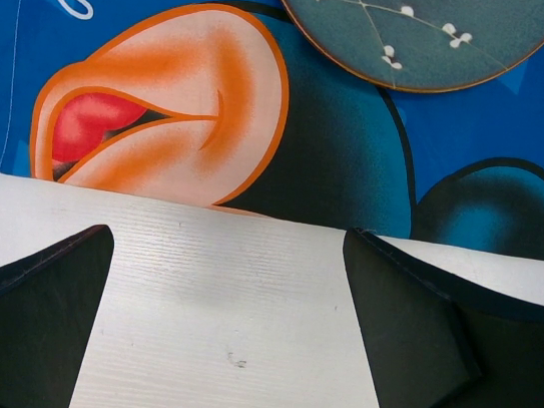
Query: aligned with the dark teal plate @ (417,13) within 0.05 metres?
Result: No.
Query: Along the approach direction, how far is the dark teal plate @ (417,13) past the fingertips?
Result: 17.5 centimetres.
